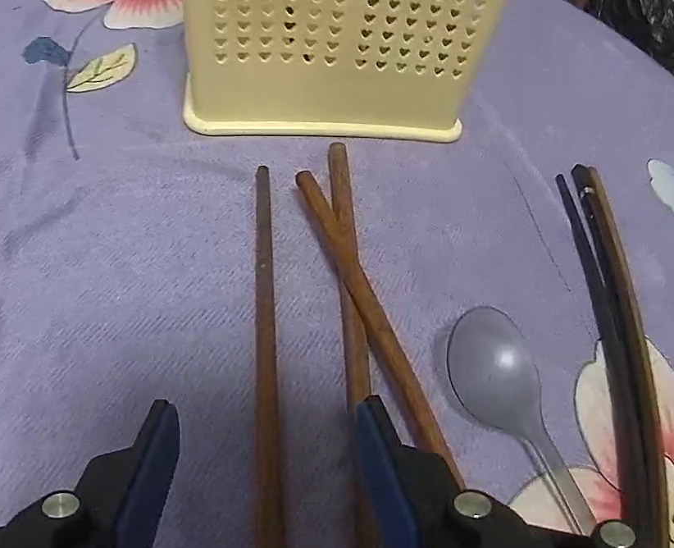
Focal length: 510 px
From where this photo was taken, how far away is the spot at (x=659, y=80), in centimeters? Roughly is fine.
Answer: 37 cm
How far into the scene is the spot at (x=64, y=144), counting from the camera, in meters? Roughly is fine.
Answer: 0.19 m
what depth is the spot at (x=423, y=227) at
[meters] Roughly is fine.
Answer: 0.20 m
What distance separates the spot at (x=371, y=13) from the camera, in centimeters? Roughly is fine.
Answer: 18 cm
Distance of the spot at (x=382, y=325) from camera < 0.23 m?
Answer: Yes
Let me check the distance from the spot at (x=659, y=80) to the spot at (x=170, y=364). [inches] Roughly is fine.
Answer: 18 in
